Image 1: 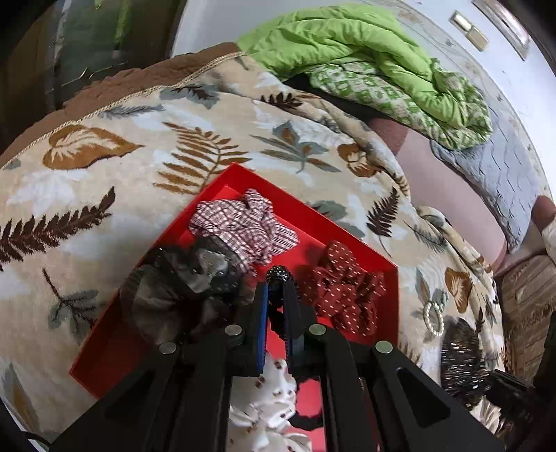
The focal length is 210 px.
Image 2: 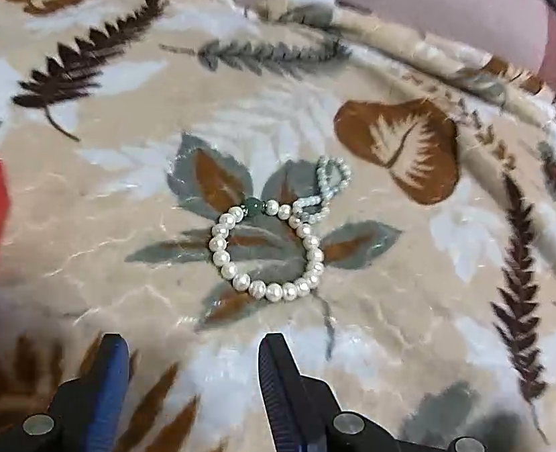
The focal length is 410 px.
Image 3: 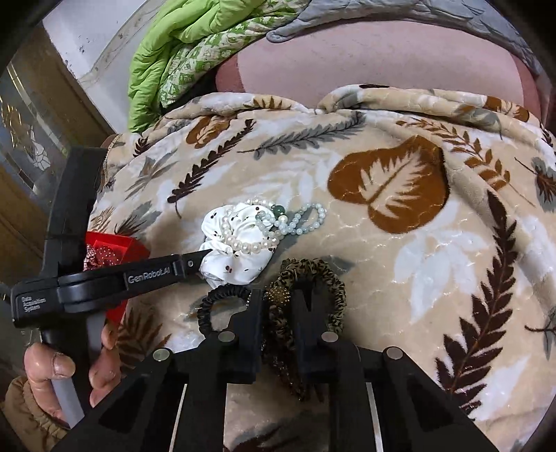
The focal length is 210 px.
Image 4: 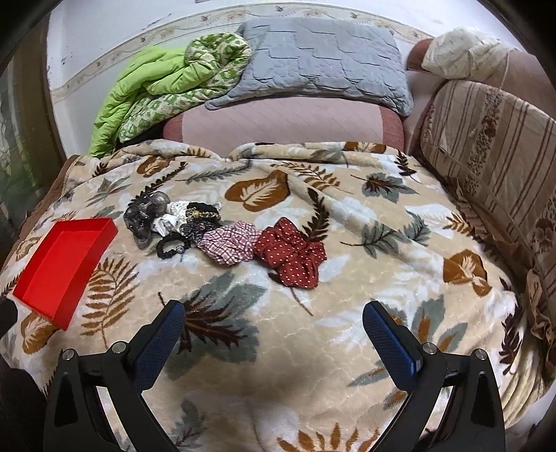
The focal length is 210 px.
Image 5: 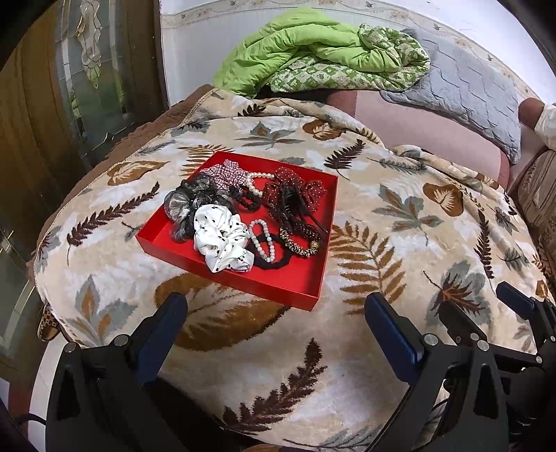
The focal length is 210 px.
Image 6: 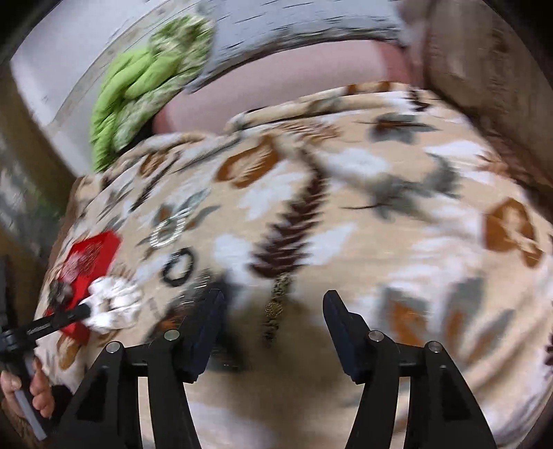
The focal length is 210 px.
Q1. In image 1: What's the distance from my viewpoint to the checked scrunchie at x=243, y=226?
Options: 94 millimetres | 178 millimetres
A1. 178 millimetres

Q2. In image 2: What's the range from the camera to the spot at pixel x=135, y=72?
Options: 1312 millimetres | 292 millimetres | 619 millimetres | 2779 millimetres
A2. 292 millimetres

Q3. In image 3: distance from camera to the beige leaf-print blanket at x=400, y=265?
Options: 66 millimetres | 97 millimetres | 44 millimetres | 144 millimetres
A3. 144 millimetres

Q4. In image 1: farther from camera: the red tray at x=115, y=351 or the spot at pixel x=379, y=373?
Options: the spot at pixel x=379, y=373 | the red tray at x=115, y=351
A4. the red tray at x=115, y=351

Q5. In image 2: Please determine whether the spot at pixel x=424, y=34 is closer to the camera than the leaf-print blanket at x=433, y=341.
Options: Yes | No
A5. No

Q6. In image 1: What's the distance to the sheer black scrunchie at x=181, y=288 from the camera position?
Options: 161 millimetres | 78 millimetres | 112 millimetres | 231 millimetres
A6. 112 millimetres

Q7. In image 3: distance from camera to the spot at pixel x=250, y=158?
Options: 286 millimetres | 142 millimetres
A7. 286 millimetres

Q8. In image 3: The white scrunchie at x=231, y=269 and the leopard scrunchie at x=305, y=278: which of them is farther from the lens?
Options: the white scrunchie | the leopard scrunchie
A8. the white scrunchie

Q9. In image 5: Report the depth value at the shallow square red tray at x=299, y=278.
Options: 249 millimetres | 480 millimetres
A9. 249 millimetres

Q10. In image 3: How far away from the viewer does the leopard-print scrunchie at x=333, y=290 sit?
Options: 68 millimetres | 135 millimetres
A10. 135 millimetres

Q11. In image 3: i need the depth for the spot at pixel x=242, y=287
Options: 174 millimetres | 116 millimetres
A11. 174 millimetres

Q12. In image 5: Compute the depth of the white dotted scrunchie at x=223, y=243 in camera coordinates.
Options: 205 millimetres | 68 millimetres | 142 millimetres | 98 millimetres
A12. 205 millimetres

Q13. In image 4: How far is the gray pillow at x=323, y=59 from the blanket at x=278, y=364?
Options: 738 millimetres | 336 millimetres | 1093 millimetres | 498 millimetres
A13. 738 millimetres

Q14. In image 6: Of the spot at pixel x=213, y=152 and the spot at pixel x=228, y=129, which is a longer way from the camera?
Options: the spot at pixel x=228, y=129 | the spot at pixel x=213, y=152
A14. the spot at pixel x=228, y=129

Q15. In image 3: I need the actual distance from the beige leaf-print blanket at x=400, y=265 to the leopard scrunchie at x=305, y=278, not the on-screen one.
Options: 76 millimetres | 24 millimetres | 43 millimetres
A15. 76 millimetres

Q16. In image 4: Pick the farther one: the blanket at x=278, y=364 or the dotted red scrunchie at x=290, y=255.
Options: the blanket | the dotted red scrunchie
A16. the dotted red scrunchie

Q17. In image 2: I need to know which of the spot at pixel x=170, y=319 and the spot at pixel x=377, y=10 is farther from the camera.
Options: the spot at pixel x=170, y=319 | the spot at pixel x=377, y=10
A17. the spot at pixel x=377, y=10

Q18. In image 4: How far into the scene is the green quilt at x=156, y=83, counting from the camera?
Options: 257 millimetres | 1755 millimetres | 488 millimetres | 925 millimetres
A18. 488 millimetres

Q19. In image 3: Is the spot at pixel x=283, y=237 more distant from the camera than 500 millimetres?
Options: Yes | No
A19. No

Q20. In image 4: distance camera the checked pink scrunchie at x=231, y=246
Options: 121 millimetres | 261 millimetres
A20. 261 millimetres

